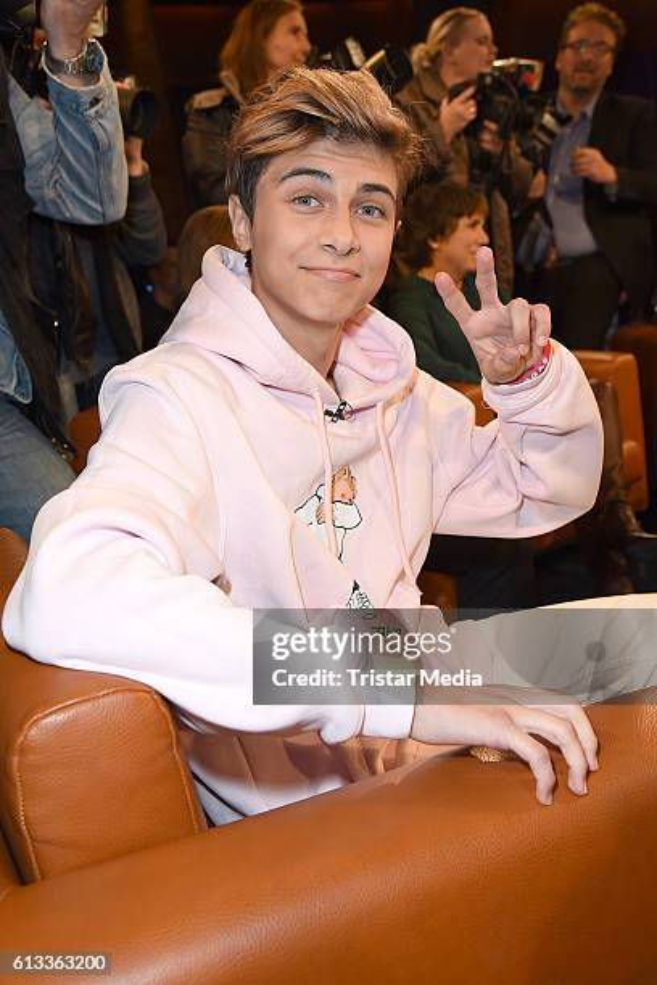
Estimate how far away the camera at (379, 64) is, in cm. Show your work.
Endpoints: (312, 54), (402, 87)
True size ≈ 20.5 cm
Size in the image = √((402 − 312)² + (87 − 54)²) = 96 px
Focal length ≈ 1410 px
Depth = focal length × true size / size in the image = 1410 × 20.5 / 96 = 301.1 cm
